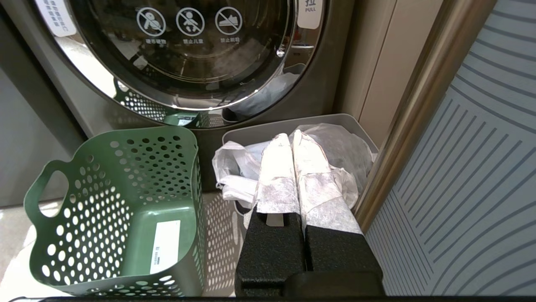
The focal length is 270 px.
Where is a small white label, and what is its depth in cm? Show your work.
Location: (164, 246)
Edge pixels: (153, 245), (178, 249)
Apparent span = √((178 - 153)² + (249 - 245)²) = 25 px
Actual span ≈ 7.6 cm
Depth = focal length × actual span / apparent span = 270 × 7.6 / 25 = 82.1 cm
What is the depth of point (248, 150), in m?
0.60
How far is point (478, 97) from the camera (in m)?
0.24
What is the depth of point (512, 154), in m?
0.22
